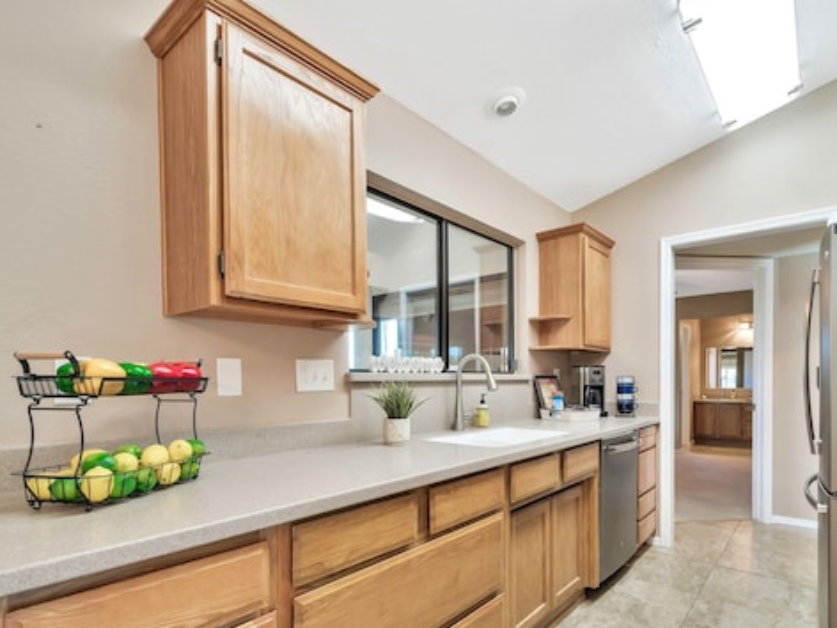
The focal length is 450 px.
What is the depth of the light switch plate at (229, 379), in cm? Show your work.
Edge pixels: (228, 357), (229, 397)
Actual size: about 12.7 cm
Size in the image = sqrt((229 - 228)^2 + (397 - 357)^2) = 40 px
Distance = focal length * actual size / size in the image = 450 * 12.7 / 40 = 142.9 cm
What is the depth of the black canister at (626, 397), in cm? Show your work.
Edge pixels: (626, 376), (626, 415)
Actual size: about 26.7 cm
Size in the image = 415 - 376 = 39 px
Distance = focal length * actual size / size in the image = 450 * 26.7 / 39 = 308.1 cm
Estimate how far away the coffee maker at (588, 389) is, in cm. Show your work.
Edge pixels: (603, 365), (603, 413)
Actual size: about 34.7 cm
Size in the image = 413 - 365 = 48 px
Distance = focal length * actual size / size in the image = 450 * 34.7 / 48 = 325.3 cm
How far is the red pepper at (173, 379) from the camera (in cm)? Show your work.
Edge pixels: (151, 379), (204, 376)
Actual size: about 12.9 cm
Size in the image = sqrt((204 - 151)^2 + (379 - 376)^2) = 53 px
Distance = focal length * actual size / size in the image = 450 * 12.9 / 53 = 109.5 cm
